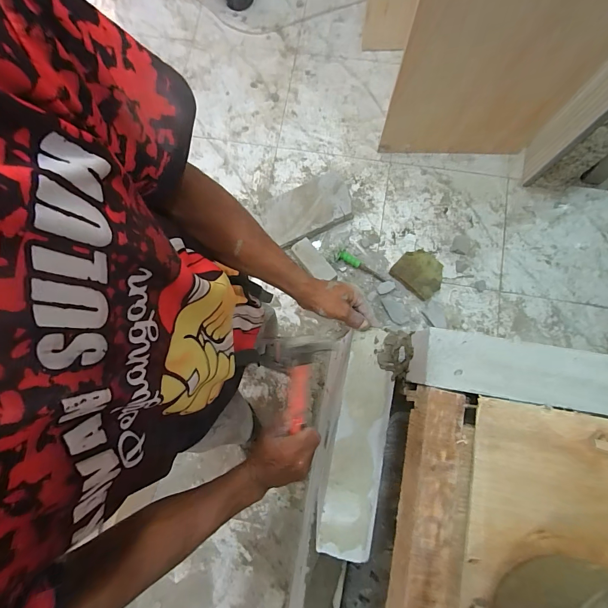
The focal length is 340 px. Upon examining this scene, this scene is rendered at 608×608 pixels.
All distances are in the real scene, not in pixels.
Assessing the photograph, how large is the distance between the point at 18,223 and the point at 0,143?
36mm

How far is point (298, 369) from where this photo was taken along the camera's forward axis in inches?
51.27

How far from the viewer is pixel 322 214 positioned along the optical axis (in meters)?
1.316

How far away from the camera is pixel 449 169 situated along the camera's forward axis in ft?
4.630

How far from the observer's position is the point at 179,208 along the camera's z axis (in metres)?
0.374

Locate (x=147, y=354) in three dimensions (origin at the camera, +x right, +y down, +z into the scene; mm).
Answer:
(-126, 41, 273)

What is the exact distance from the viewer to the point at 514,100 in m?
1.116

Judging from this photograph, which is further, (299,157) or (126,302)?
(299,157)

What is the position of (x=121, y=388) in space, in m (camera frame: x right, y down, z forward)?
(-0.137, 0.063, 0.254)

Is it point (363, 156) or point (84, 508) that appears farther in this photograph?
point (363, 156)

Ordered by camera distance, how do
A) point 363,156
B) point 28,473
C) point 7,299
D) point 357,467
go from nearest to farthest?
point 7,299, point 28,473, point 357,467, point 363,156

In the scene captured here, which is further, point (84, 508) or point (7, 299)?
point (84, 508)

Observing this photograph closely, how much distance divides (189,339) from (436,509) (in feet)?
1.107

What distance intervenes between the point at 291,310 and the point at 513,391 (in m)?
0.995

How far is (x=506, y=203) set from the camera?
54.19 inches

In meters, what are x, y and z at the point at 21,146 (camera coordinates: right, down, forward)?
(-0.135, -0.075, 0.161)

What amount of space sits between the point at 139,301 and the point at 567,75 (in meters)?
1.360

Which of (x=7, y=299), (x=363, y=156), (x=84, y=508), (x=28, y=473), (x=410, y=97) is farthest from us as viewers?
(x=363, y=156)

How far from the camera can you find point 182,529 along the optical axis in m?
0.402

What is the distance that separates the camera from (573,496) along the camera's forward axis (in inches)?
15.07

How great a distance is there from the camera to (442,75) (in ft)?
3.393

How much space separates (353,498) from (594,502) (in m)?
0.284

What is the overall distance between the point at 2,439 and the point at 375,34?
1.907m
